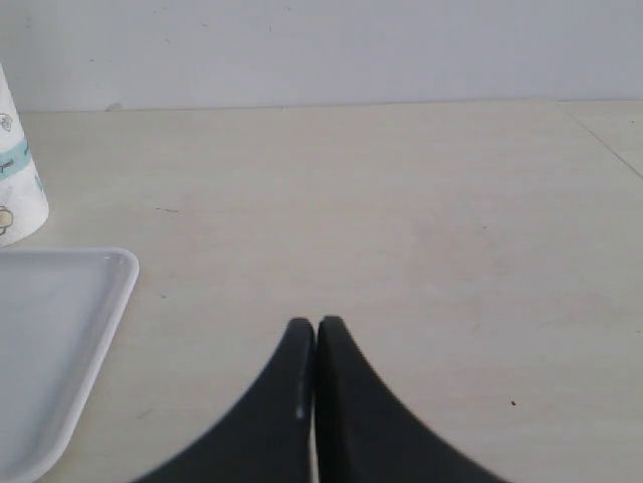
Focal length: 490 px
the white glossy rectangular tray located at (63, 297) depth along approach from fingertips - 220mm
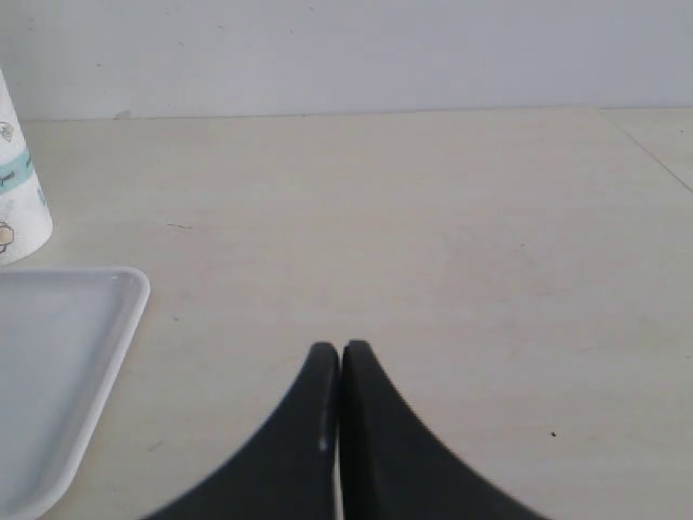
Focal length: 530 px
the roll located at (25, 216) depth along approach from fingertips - 295mm
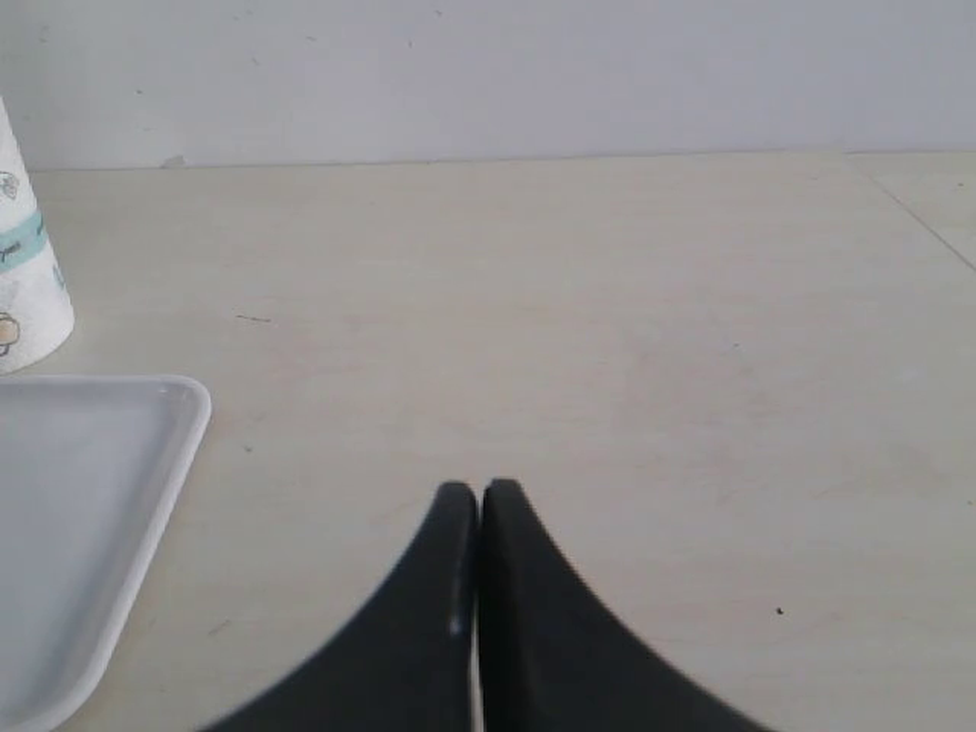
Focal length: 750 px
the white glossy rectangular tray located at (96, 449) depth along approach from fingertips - 221mm
